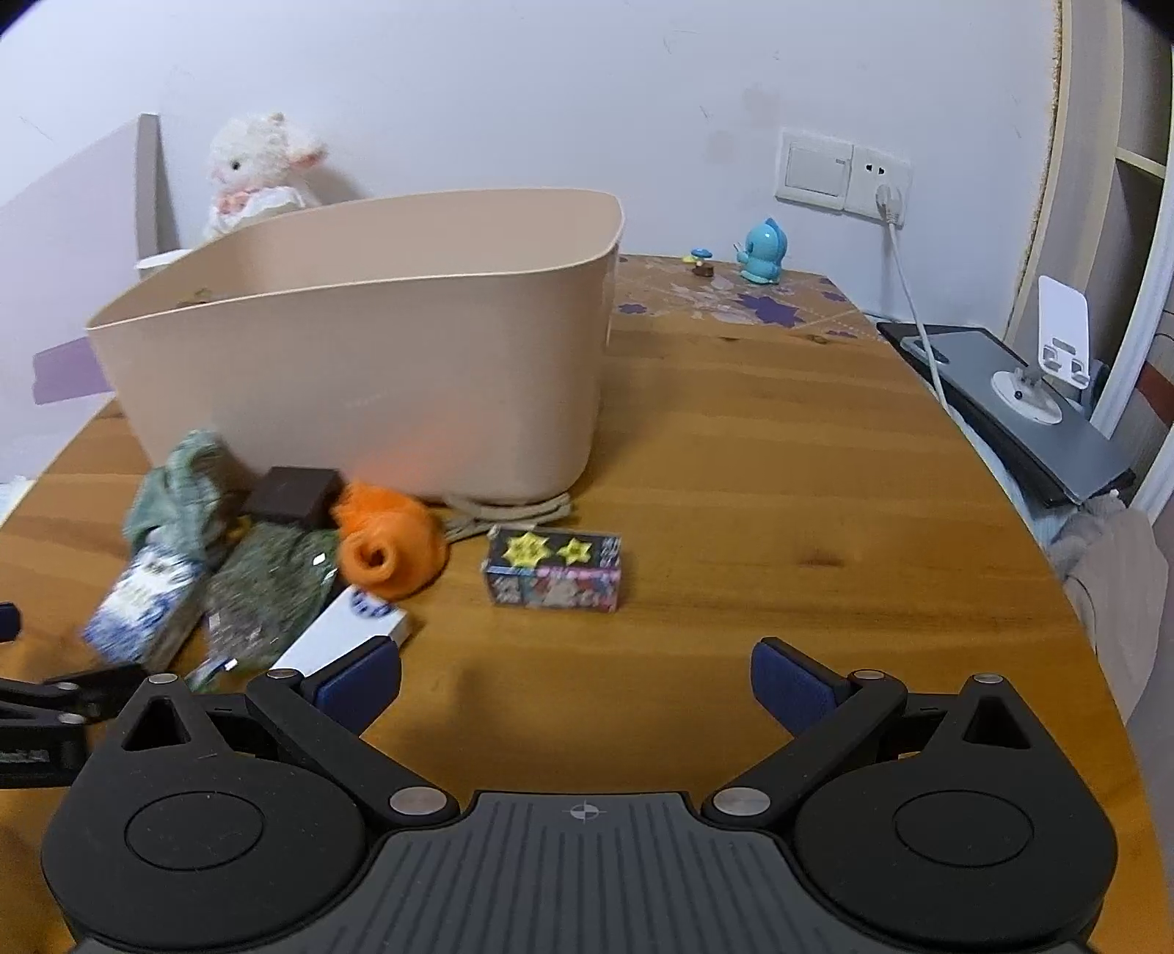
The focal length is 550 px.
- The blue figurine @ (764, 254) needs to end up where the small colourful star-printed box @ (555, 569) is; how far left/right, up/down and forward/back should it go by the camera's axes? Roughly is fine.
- Left by 196 mm, down by 293 mm, back by 303 mm.
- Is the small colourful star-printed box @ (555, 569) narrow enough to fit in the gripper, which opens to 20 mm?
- Nope.
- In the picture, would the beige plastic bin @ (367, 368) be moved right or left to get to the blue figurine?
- Right.
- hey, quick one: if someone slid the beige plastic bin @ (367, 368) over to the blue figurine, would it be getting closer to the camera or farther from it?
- Farther.
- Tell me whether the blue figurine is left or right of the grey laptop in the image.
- Left.
